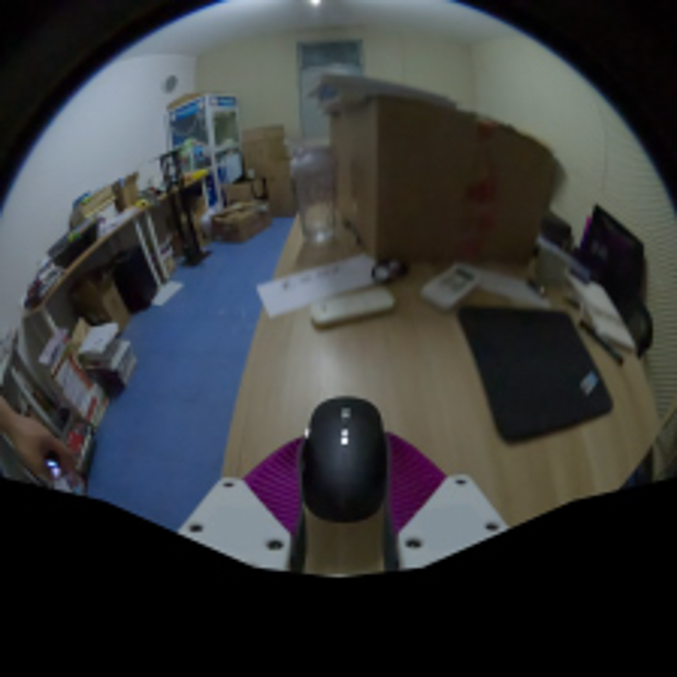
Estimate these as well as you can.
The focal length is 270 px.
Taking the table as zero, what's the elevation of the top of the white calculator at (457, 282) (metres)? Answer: ~0.020 metres
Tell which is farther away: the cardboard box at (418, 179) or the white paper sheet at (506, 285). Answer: The white paper sheet
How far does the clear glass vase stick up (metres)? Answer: ~0.204 metres
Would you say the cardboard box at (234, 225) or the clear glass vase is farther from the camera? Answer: The cardboard box
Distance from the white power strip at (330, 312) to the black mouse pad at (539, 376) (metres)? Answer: ~0.296 metres
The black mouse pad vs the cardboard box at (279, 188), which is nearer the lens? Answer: The black mouse pad
